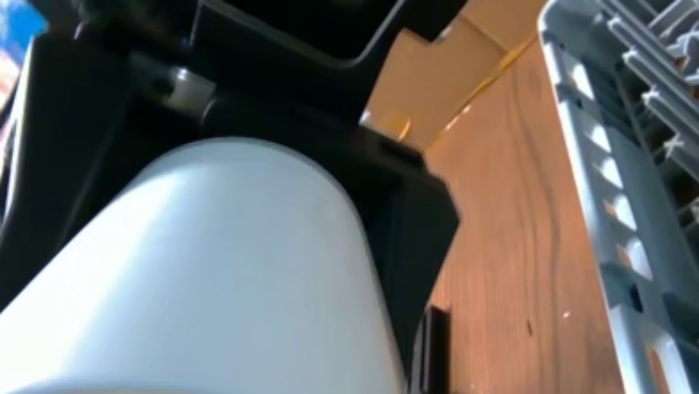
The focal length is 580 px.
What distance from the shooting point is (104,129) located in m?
0.122

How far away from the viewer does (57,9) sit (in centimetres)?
21.7

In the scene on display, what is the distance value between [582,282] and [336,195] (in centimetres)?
36.0

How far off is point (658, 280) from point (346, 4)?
0.252 m

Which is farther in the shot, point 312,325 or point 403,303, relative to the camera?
point 403,303

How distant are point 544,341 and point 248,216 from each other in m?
0.399

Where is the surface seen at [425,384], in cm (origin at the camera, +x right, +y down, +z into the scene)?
(7.1, 17.3, 52.2)

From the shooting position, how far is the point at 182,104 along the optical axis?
0.482ft

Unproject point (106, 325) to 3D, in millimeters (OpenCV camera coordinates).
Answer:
(-27, 14, 66)

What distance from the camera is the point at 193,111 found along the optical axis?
148 mm

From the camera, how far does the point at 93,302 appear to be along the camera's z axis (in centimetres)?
7.1

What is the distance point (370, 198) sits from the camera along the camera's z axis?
156 millimetres

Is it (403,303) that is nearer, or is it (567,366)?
(403,303)

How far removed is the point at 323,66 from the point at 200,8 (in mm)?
31

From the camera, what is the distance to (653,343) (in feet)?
0.858

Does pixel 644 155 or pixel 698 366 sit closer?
pixel 698 366

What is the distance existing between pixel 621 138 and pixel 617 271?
161 millimetres

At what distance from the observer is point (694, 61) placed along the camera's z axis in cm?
43.2

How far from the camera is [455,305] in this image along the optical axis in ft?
1.911

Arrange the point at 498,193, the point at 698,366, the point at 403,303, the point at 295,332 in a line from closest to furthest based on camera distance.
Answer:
the point at 295,332 → the point at 403,303 → the point at 698,366 → the point at 498,193

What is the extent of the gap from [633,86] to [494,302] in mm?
225

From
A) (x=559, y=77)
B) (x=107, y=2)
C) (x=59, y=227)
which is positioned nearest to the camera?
(x=59, y=227)

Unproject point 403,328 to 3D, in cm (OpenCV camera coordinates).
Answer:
(1.2, 3.0, 12.8)
